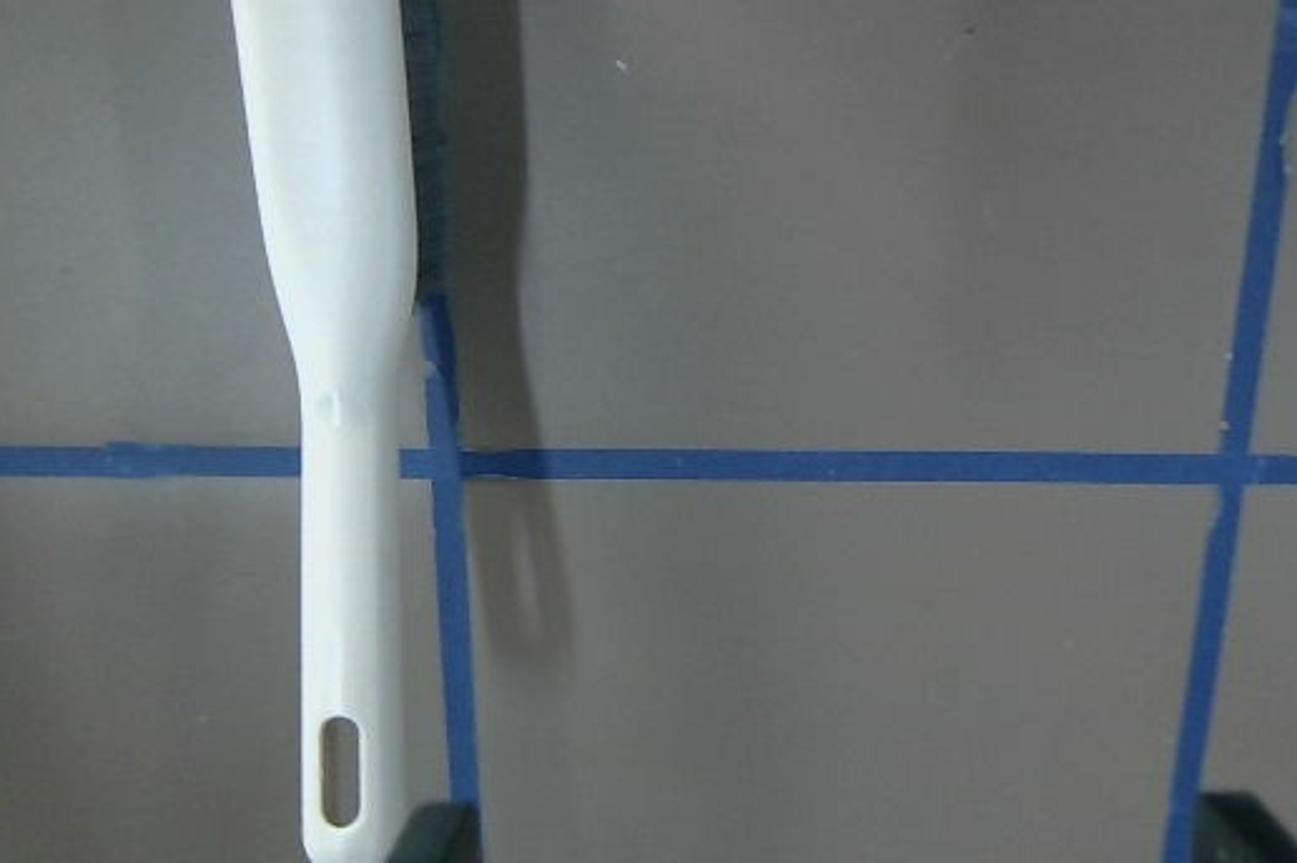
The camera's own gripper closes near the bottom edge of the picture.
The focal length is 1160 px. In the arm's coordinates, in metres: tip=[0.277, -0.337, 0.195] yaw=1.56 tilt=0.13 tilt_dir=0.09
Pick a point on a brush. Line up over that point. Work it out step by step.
Brush: pixel (337, 299)
Spot straight below the gripper: (774, 445)
Gap right in the picture: about -0.110 m
Gap up in the picture: about 0.056 m
Picture right, in the arm's axes = (cos(yaw), sin(yaw)) = (cos(1.56), sin(1.56)) = (0.011, 1.000)
Picture up, in the arm's axes = (-sin(yaw), cos(yaw)) = (-1.000, 0.011)
Move = gap right * picture right + gap up * picture up = -0.110 * (0.011, 1.000) + 0.056 * (-1.000, 0.011) = (-0.057, -0.109) m
Target = tip + move = (0.277, -0.337) + (-0.057, -0.109) = (0.220, -0.446) m
Distance to move = sqrt((-0.057)^2 + (-0.109)^2) = 0.123 m
Already lined up (within 0.02 m)? 0.123 >= 0.02, so no
